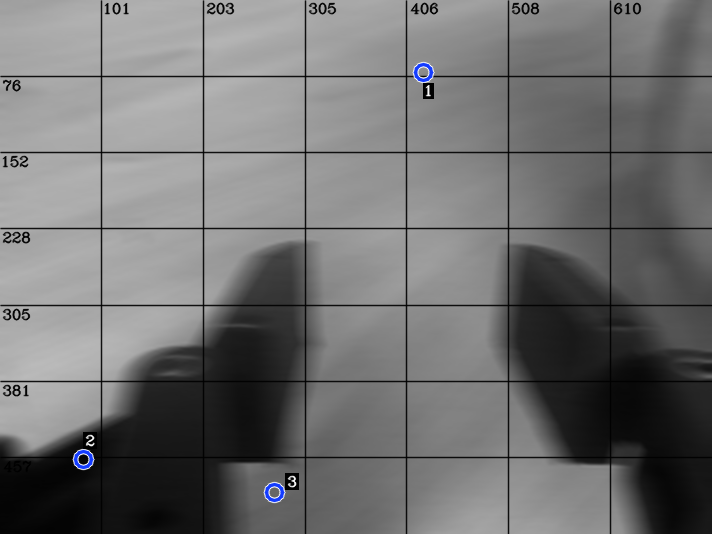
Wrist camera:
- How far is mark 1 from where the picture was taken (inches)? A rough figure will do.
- 10 inches.
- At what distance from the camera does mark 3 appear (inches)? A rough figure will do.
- 6 inches.
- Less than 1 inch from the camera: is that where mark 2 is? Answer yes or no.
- No.
